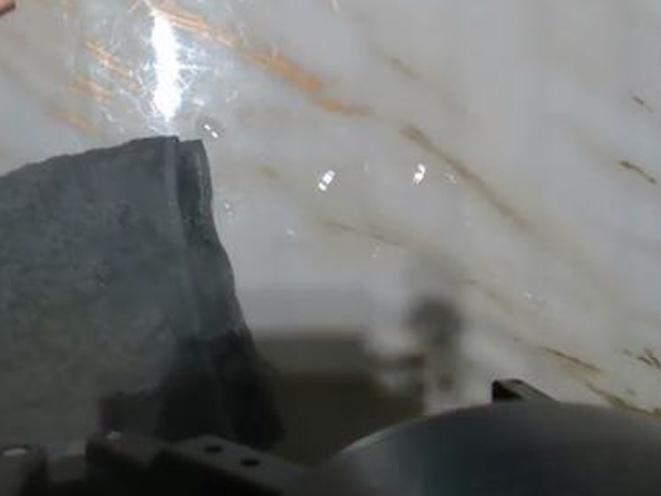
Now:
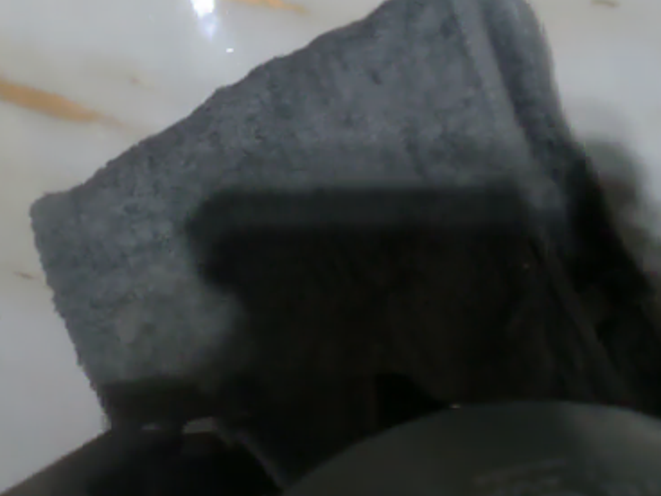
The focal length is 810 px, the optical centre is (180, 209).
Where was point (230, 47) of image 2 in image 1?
[51, 145]
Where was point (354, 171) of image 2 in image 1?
[87, 227]
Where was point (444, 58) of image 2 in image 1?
[150, 178]
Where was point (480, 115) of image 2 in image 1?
[163, 214]
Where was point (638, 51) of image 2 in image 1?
[283, 206]
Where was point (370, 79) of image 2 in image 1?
[108, 179]
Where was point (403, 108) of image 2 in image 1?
[122, 199]
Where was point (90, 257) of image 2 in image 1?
out of view
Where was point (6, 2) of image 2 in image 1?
out of view
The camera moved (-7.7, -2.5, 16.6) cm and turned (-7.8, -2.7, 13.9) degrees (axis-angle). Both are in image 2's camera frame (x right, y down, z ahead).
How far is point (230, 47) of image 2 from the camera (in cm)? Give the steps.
Match in image 1: (51, 145)
Lens distortion: small
Corrected for the turn = (51, 145) rotated by (7.8, 2.7, -13.9) degrees = (63, 63)
Shift in x = 63 − 230 = -167 px
Pixels from centre = 63 − 180 = -117 px
Depth = (focal length × move right − pixels from centre × move ahead) / shift = (810 × (-7.7) − (-117) × 16.6) / (-167) = (-6237 − (-1942.2)) / (-167) = -4294.8 / (-167) = 25.7 cm
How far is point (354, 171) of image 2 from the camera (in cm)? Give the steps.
Match in image 1: (87, 227)
Lens distortion: small
Corrected for the turn = (87, 227) rotated by (7.8, 2.7, -13.9) degrees = (119, 135)
Shift in x = 119 − 354 = -235 px
Pixels from centre = 119 − 180 = -61 px
Depth = (focal length × move right − pixels from centre × move ahead) / shift = (810 × (-7.7) − (-61) × 16.6) / (-235) = (-6237 − (-1012.6)) / (-235) = -5224.4 / (-235) = 22.2 cm
